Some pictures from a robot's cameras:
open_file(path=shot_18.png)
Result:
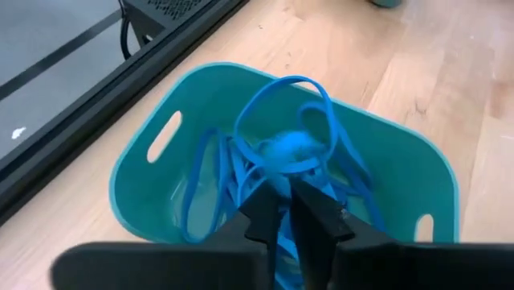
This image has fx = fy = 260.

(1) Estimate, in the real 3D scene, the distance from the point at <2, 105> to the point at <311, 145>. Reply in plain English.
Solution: Measured point to point, the point at <2, 105> and the point at <311, 145> are 154.8 centimetres apart.
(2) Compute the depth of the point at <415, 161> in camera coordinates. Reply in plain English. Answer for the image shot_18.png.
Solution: The estimated depth of the point at <415, 161> from the camera is 14.4 centimetres.
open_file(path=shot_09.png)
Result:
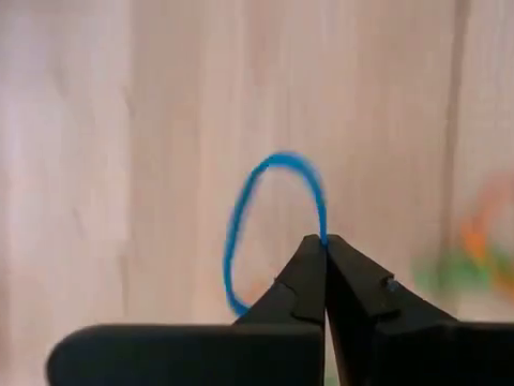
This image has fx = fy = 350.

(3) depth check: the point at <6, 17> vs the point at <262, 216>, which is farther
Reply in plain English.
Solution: Between the point at <6, 17> and the point at <262, 216>, the object deeper in the scene is the point at <6, 17>.
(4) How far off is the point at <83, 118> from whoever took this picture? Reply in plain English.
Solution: By my estimate, the point at <83, 118> is 23.3 centimetres from the camera.
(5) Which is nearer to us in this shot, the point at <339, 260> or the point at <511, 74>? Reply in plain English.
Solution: Between the point at <511, 74> and the point at <339, 260>, the nearer to the camera turns out to be the point at <339, 260>.
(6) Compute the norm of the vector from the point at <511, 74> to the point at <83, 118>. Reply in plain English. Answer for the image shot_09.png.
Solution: The point at <83, 118> lies at a distance from the point at <511, 74> of about 25.0 centimetres.
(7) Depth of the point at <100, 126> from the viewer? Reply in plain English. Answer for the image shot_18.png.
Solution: The distance between the lens and the point at <100, 126> is 18.5 centimetres.
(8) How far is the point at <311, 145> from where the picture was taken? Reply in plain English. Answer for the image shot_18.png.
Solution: The camera is separated from the point at <311, 145> by 15.3 centimetres.
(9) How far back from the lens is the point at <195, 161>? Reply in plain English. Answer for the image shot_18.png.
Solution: From where the picture was taken, the point at <195, 161> is about 17.5 centimetres away.
